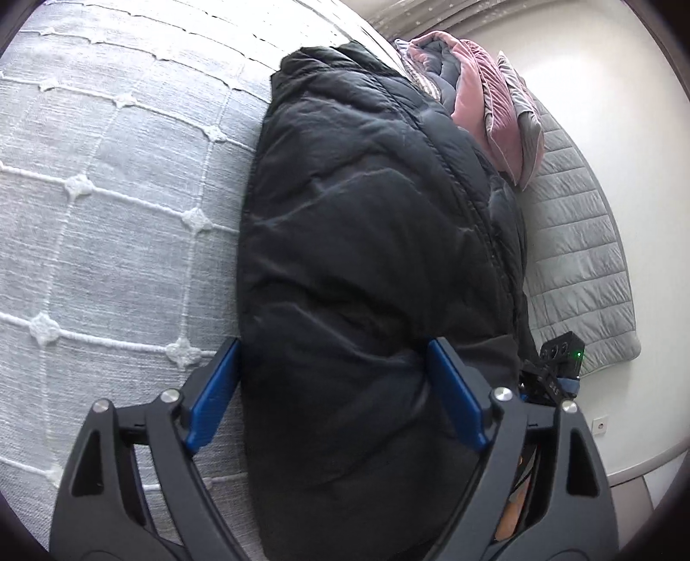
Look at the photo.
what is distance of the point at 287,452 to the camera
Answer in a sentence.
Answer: The range from the camera to the point at 287,452 is 9.1 cm.
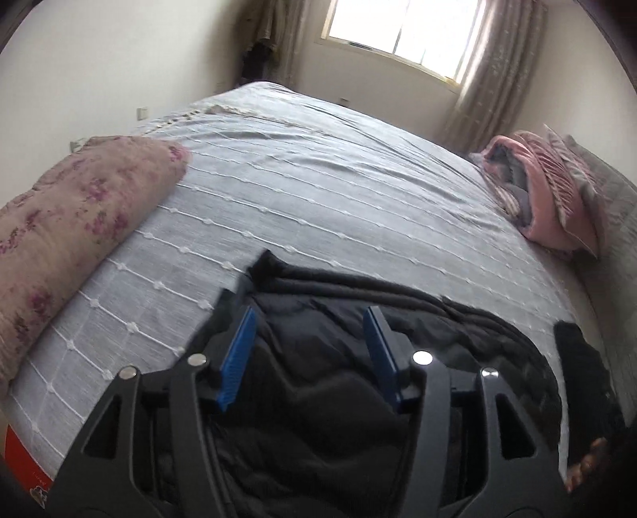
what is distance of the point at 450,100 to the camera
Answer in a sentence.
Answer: The range from the camera to the point at 450,100 is 164.1 cm.
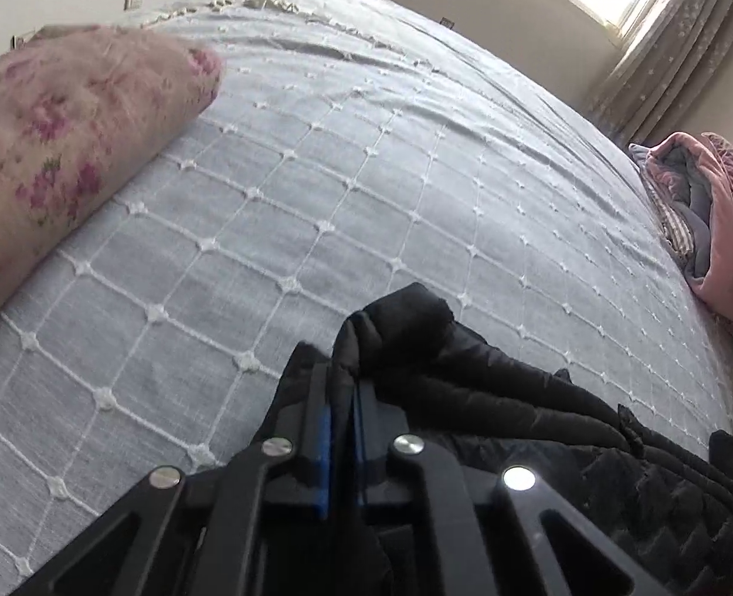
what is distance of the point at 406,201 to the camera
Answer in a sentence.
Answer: The range from the camera to the point at 406,201 is 34.6 cm.
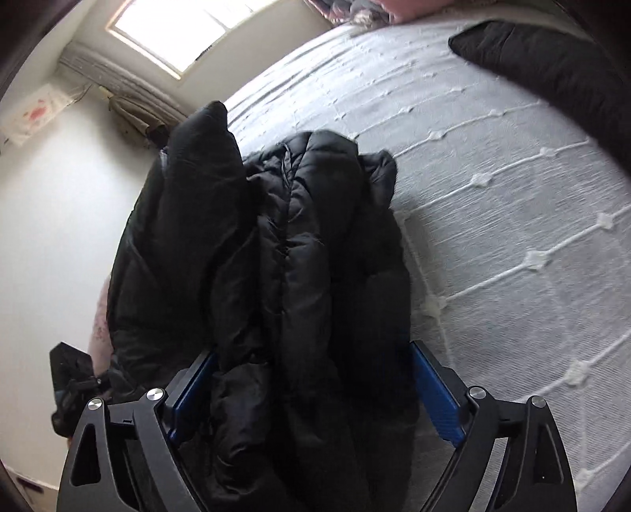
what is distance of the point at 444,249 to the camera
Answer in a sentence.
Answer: The range from the camera to the point at 444,249 is 12.4 cm.
